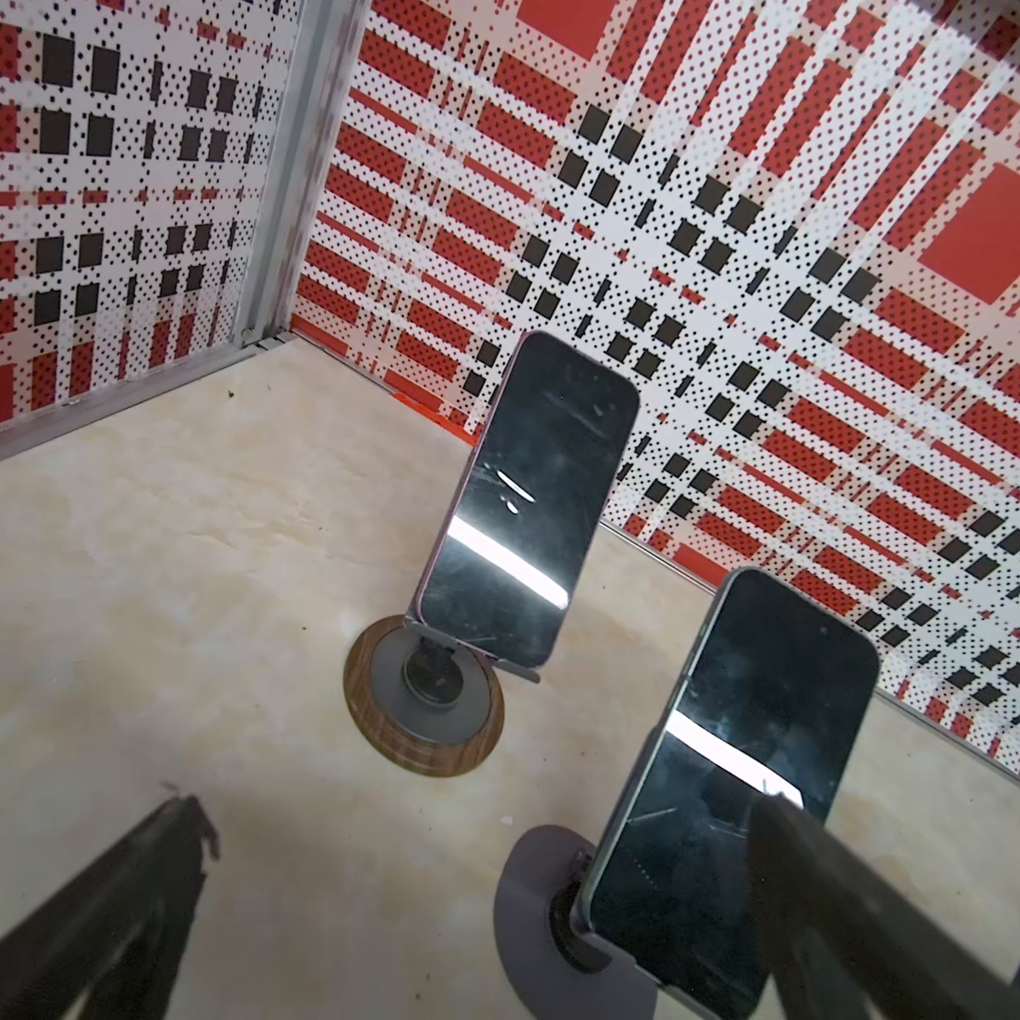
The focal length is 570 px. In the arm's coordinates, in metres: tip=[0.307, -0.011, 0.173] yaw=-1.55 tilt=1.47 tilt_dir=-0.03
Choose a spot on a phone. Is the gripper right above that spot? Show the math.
Phone: at (755, 734)
Spot straight below the gripper: below the picture
Offset right in the picture ≈ 0.144 m
Offset up in the picture ≈ 0.090 m
Picture right, in the arm's axes = (cos(yaw), sin(yaw)) = (cos(-1.55), sin(-1.55)) = (0.021, -1.000)
Picture up, in the arm's axes = (-sin(yaw), cos(yaw)) = (1.000, 0.021)
Move = offset right × picture right + offset up × picture up = 0.144 × (0.021, -1.000) + 0.090 × (1.000, 0.021) = (0.093, -0.142) m
Target = tip + move = (0.307, -0.011) + (0.093, -0.142) = (0.400, -0.153) m
Length of the move = √(0.093² + (-0.142)²) = 0.170 m
Lined up (within 0.02 m)? 0.170 ≥ 0.02, so no
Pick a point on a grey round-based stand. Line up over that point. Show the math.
Grey round-based stand: at (568, 979)
Spot straight below the gripper: below the picture
Offset right in the picture ≈ 0.125 m
Offset up in the picture ≈ 0.050 m
Picture right, in the arm's axes = (cos(yaw), sin(yaw)) = (cos(-1.55), sin(-1.55)) = (0.021, -1.000)
Picture up, in the arm's axes = (-sin(yaw), cos(yaw)) = (1.000, 0.021)
Move = offset right × picture right + offset up × picture up = 0.125 × (0.021, -1.000) + 0.050 × (1.000, 0.021) = (0.053, -0.124) m
Target = tip + move = (0.307, -0.011) + (0.053, -0.124) = (0.360, -0.135) m
Length of the move = √(0.053² + (-0.124)²) = 0.135 m
Lined up before moving (within 0.02 m)? 0.135 ≥ 0.02, so no
